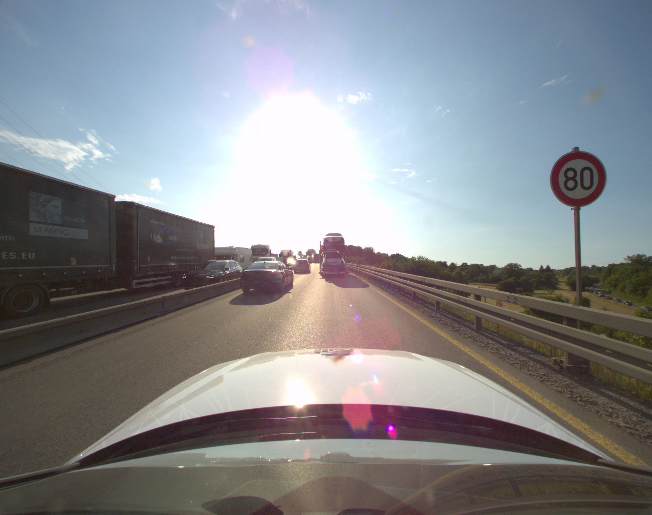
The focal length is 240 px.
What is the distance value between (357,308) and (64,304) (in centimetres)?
1029

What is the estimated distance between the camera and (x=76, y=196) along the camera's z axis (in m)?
8.02

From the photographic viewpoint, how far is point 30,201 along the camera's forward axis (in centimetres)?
681

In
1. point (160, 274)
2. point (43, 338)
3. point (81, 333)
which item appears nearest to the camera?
point (43, 338)

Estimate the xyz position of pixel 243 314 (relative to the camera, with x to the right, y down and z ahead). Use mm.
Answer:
(-2375, 1575, 6667)

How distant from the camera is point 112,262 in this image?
30.5 feet

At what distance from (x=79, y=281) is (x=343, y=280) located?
12775mm

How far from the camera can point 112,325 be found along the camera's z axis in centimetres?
529

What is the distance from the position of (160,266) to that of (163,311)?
6525 mm

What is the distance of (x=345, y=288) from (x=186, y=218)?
10194 mm

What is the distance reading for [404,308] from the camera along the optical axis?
726cm

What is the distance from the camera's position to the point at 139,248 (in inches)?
422

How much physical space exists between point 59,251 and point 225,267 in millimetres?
7116

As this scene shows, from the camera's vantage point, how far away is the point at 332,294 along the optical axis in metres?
10.4

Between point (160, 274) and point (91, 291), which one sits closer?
point (91, 291)

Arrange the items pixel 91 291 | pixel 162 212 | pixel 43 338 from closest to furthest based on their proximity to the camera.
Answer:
pixel 43 338, pixel 91 291, pixel 162 212

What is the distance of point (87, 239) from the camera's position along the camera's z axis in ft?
27.3

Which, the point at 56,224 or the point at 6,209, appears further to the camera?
the point at 56,224

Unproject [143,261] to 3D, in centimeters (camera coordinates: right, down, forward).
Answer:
(-841, 25, 1095)

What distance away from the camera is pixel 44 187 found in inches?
283

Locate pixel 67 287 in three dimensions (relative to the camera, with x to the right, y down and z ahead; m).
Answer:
(-9.18, 1.09, 8.49)

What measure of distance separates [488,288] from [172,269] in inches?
553
